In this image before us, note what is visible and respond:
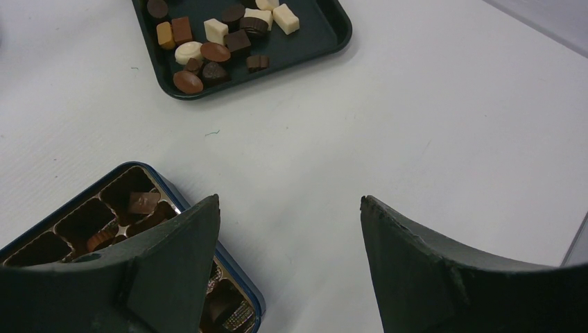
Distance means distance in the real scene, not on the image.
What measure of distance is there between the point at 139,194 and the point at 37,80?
0.716ft

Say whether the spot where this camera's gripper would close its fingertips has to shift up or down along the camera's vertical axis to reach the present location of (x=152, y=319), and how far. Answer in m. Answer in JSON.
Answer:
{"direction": "down", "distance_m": 0.023}

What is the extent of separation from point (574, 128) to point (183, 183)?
452mm

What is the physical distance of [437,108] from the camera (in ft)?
1.164

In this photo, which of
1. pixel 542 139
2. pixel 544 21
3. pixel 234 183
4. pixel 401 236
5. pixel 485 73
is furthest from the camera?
pixel 544 21

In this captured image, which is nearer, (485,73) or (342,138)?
(342,138)

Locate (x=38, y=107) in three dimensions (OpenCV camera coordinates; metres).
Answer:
(-0.296, -0.070, 0.346)

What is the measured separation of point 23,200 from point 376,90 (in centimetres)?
40.4

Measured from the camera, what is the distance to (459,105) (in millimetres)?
357

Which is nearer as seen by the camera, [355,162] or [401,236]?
[401,236]

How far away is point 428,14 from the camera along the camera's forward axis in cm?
40.6

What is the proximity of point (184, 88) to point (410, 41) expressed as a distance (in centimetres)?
29.1

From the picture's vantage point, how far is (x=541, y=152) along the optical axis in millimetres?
338

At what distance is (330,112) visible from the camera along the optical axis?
1.149 feet

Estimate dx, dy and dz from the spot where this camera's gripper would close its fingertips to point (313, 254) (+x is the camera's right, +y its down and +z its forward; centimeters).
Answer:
(2.2, 6.9, 14.6)

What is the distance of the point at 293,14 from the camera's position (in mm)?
378

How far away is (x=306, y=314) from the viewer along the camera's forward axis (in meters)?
0.277

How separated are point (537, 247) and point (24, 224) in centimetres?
52.0

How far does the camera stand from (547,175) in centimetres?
32.8

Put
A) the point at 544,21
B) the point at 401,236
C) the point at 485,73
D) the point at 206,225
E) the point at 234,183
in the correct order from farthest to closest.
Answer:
the point at 544,21, the point at 485,73, the point at 234,183, the point at 206,225, the point at 401,236

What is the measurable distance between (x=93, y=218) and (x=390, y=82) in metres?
0.350

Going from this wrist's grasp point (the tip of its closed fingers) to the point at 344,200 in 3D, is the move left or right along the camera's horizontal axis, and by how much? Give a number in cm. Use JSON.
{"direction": "right", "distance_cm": 5.6}

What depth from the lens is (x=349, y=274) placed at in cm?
29.0

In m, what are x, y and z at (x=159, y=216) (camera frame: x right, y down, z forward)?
(-0.122, 0.044, 0.273)

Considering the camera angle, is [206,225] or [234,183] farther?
[234,183]

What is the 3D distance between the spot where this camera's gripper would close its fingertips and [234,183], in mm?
180

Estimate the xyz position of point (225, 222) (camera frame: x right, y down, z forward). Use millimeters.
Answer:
(-69, 56, 305)
